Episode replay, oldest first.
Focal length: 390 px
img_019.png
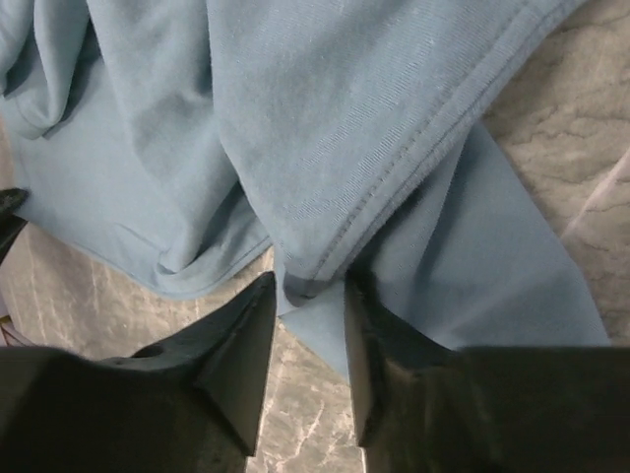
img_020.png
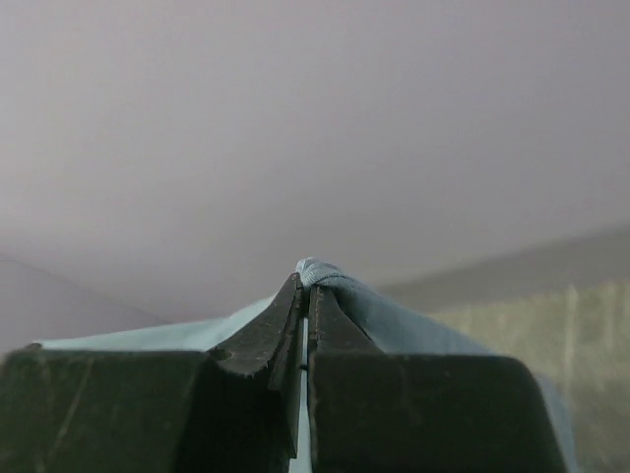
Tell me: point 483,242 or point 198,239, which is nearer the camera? Point 483,242.
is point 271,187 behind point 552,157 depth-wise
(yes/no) Yes.
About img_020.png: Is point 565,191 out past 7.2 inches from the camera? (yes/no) Yes.
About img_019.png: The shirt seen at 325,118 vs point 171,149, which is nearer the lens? The shirt seen at 325,118.
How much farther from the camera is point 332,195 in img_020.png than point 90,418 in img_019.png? 16.4 inches.
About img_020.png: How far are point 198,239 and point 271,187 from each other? 7.4 inches.
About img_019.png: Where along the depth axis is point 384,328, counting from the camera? 3.6 inches.
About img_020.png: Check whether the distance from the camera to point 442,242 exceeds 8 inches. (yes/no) Yes.
